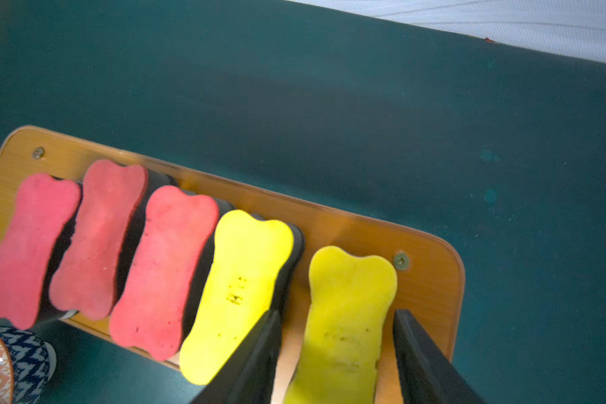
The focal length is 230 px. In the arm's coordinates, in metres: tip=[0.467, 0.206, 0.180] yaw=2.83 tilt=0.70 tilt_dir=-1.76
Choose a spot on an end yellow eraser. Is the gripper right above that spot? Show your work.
End yellow eraser: at (350, 308)
Where the gripper would land: (339, 330)
Error right in the picture ≈ 0.005 m
Error up in the picture ≈ 0.009 m
Picture right, in the arm's axes = (cos(yaw), sin(yaw)) = (cos(2.83), sin(2.83)) = (-0.952, 0.307)
Picture up, in the arm's axes = (-sin(yaw), cos(yaw)) = (-0.307, -0.952)
Move = error right · picture right + error up · picture up = 0.005 · (-0.952, 0.307) + 0.009 · (-0.307, -0.952) = (-0.008, -0.007) m
New position = tip + move = (0.467, 0.206) + (-0.008, -0.007) = (0.459, 0.199) m
Distance to move = √((-0.008)² + (-0.007)²) = 0.011 m
Lined up (within 0.02 m)? 0.011 < 0.02, so yes
